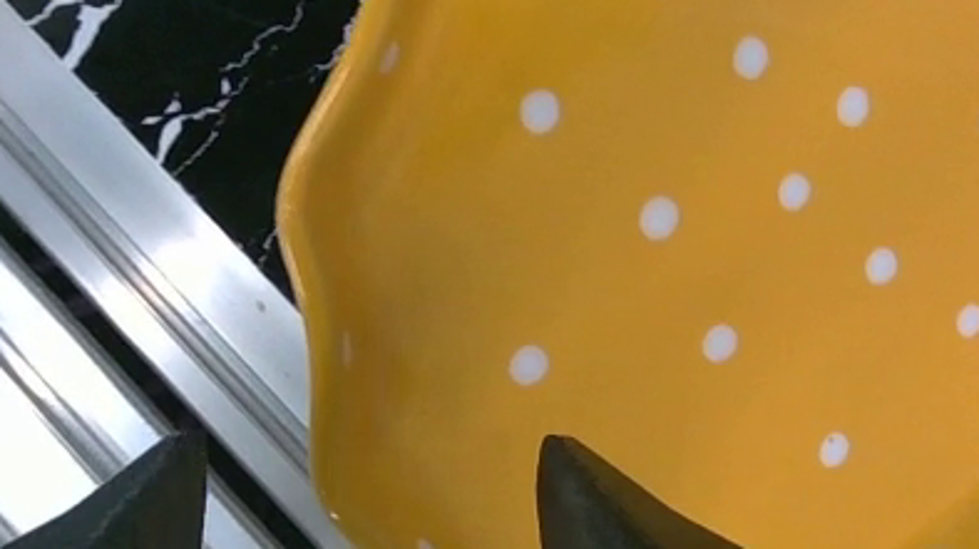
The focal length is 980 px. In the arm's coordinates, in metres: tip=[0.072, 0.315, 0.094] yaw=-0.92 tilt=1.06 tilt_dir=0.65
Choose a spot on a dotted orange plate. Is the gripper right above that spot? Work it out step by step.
Dotted orange plate: pixel (736, 170)
Going straight down, the gripper lands at: (369, 470)
Error right in the image ≈ 0.069 m
Error up in the image ≈ 0.056 m
Image right, in the arm's axes = (cos(yaw), sin(yaw)) = (cos(-0.92), sin(-0.92)) = (0.606, -0.796)
Image up, in the arm's axes = (-sin(yaw), cos(yaw)) = (0.796, 0.606)
Move = error right · image right + error up · image up = 0.069 · (0.606, -0.796) + 0.056 · (0.796, 0.606) = (0.086, -0.021) m
Goal = tip + move = (0.072, 0.315) + (0.086, -0.021) = (0.158, 0.294) m
Distance to move = √(0.086² + (-0.021)²) = 0.089 m
Lined up (within 0.02 m)? 0.089 ≥ 0.02, so no
